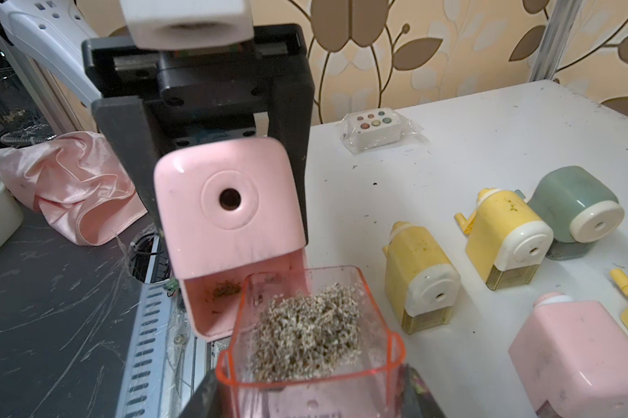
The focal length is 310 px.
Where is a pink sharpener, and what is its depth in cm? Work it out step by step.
Pixel: (588, 376)
Edges: (530, 400), (619, 327)
Span in the image = √((619 − 530)² + (400 − 327)²) = 115 px
Actual span ≈ 8.5 cm
Depth = focal length × actual span ÷ span in the image = 310 × 8.5 ÷ 115 = 22.9 cm
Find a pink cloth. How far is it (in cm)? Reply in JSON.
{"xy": [66, 178], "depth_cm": 47.9}
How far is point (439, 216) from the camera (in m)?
0.42
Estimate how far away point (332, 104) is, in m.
0.69
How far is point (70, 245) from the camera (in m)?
0.44
